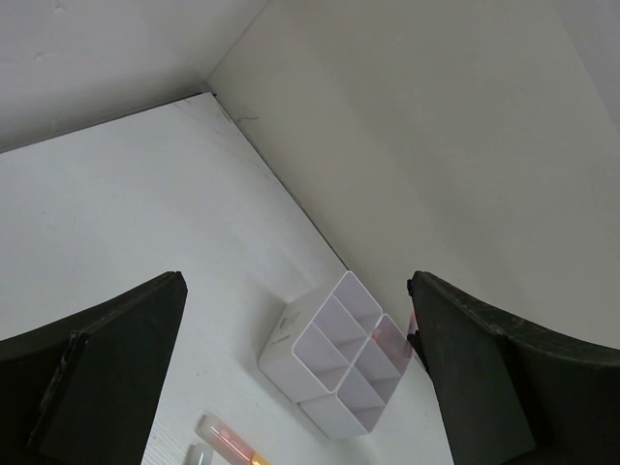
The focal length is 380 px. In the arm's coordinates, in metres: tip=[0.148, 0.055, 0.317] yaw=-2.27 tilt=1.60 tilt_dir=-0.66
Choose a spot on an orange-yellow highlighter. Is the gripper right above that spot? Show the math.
Orange-yellow highlighter: pixel (216, 433)
Spot straight below the gripper: (18, 432)
Offset right in the image ≈ 0.188 m
Offset up in the image ≈ 0.036 m
Image right, in the arm's axes = (cos(yaw), sin(yaw)) = (cos(-2.27), sin(-2.27)) = (-0.644, -0.765)
Image up, in the arm's axes = (-sin(yaw), cos(yaw)) = (0.765, -0.644)
Move = offset right × image right + offset up × image up = 0.188 × (-0.644, -0.765) + 0.036 × (0.765, -0.644) = (-0.094, -0.167) m
New position = tip + move = (0.148, 0.055) + (-0.094, -0.167) = (0.054, -0.112) m
Length of the move = √((-0.094)² + (-0.167)²) = 0.192 m
Lined up (within 0.02 m)? 0.192 ≥ 0.02, so no
